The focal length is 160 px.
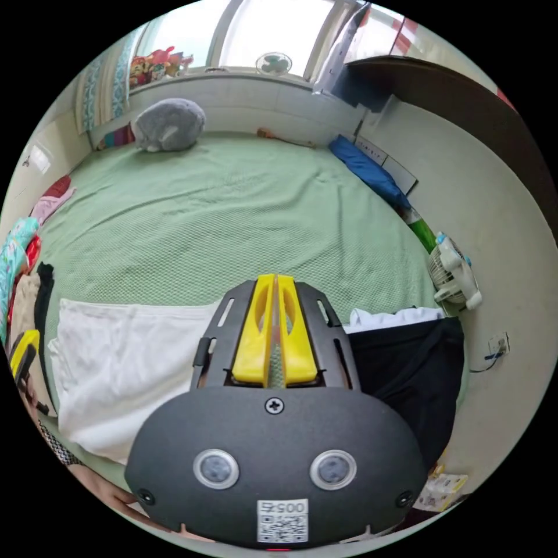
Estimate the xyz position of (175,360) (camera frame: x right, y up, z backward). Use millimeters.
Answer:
(-170, -127, -214)

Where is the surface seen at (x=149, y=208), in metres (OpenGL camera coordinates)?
(-0.411, 0.230, -0.380)

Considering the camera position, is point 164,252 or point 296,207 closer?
point 164,252

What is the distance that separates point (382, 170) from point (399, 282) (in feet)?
2.927

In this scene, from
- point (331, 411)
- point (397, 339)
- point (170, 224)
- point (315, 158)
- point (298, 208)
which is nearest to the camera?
point (331, 411)

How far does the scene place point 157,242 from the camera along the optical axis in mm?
324

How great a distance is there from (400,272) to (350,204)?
33.6cm

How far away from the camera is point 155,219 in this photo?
1.187ft

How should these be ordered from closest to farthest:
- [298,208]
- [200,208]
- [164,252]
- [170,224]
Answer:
[164,252] → [170,224] → [200,208] → [298,208]

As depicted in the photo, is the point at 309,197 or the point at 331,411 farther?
the point at 309,197

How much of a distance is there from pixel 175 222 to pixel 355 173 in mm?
1052

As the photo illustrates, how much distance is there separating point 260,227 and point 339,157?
1103mm

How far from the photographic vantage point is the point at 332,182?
0.678m

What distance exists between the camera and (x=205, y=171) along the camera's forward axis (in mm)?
556

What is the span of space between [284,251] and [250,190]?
30.5cm

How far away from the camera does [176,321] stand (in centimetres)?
24.9

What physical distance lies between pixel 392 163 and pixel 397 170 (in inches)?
2.66

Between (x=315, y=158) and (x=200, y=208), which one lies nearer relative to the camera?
(x=200, y=208)

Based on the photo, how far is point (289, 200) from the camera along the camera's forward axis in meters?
0.502

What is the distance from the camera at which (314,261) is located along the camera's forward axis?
1.228ft

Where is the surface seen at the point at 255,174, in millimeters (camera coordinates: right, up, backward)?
(-101, 445, -584)

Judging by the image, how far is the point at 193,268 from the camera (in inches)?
12.24

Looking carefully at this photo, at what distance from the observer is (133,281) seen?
26.5cm
